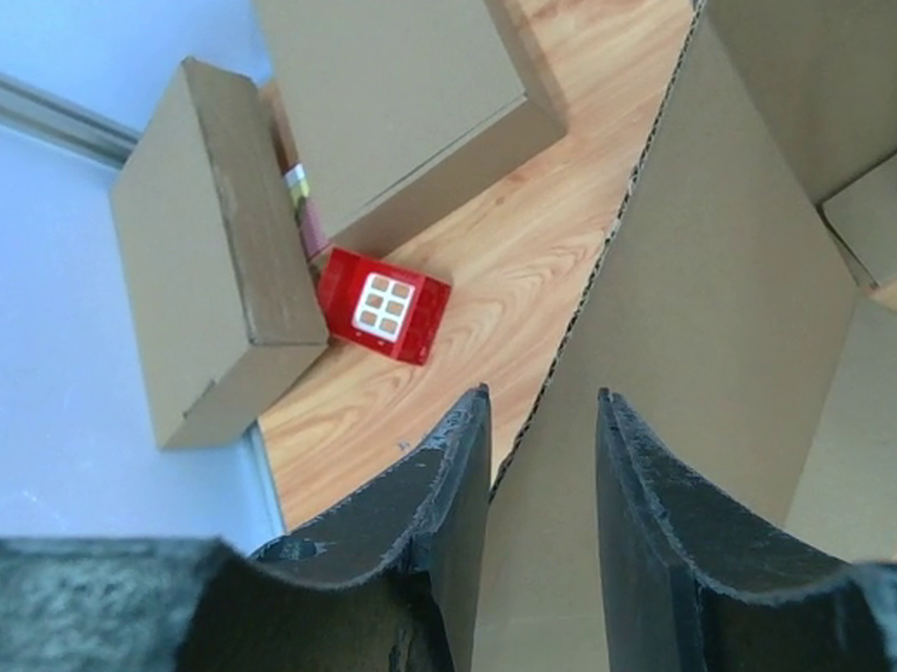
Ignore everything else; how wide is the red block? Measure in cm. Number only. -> 6.4
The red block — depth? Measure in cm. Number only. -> 55.0
